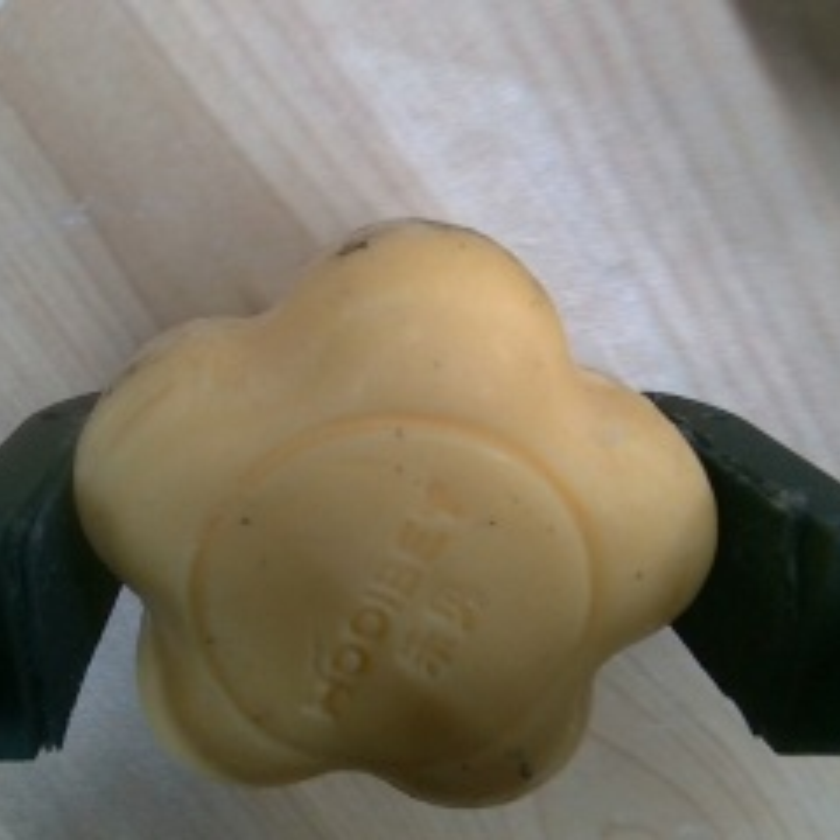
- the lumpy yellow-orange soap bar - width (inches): 2
